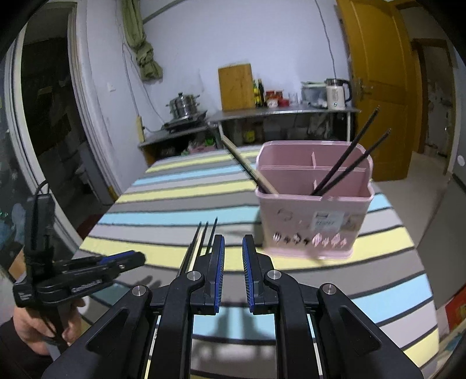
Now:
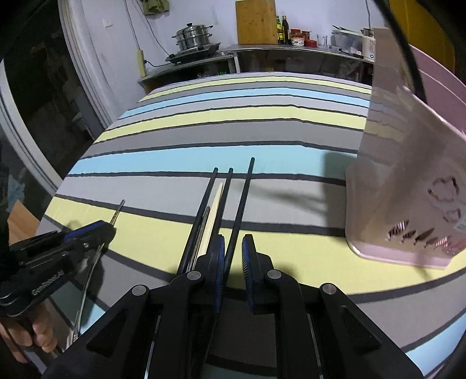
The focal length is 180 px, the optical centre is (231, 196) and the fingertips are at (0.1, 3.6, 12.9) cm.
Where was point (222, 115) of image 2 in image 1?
[210, 189]
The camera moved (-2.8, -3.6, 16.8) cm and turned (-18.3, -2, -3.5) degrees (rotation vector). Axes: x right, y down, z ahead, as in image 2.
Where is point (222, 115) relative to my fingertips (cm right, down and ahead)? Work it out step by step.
Same point in image 1: (210, 189)
Lens distortion: too large to triangulate
Depth ≈ 25.5 cm
Right of the camera ≈ -1.4 cm
Down from the camera ≈ -12.3 cm
From the fingertips = (right, down, depth) − fingertips = (-1.4, -12.3, 25.5) − (0.1, 3.6, 12.9) = (-1.5, -15.9, 12.6) cm
Would the fingertips close on that exact spot? no
